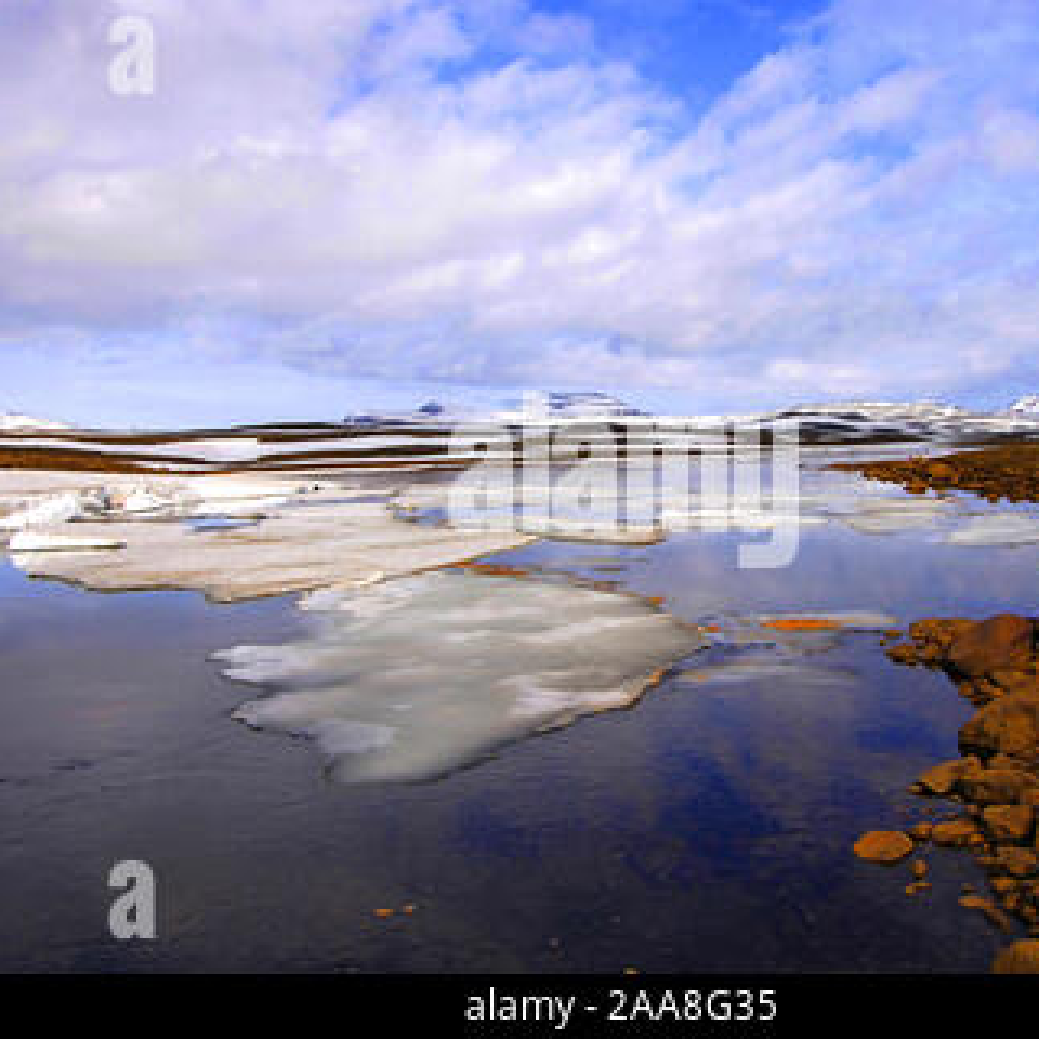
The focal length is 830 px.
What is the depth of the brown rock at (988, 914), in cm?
373.8
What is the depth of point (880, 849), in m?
4.250
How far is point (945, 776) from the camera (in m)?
4.941
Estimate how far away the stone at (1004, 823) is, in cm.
434.0
